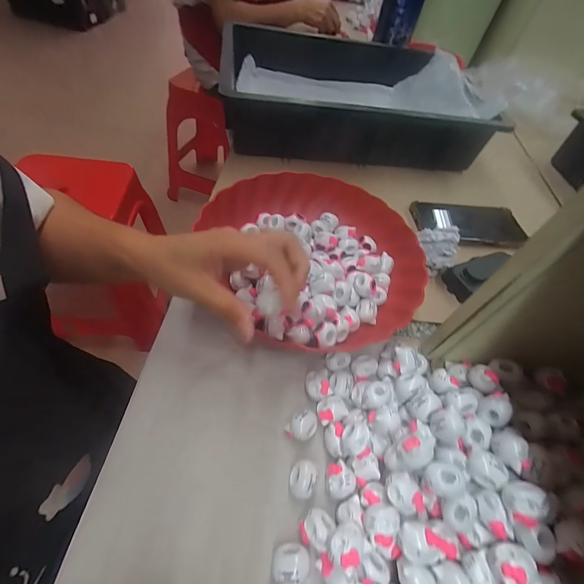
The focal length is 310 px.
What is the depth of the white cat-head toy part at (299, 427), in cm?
26.0
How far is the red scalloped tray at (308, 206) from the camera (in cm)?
35.2
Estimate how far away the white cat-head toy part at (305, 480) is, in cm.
23.7
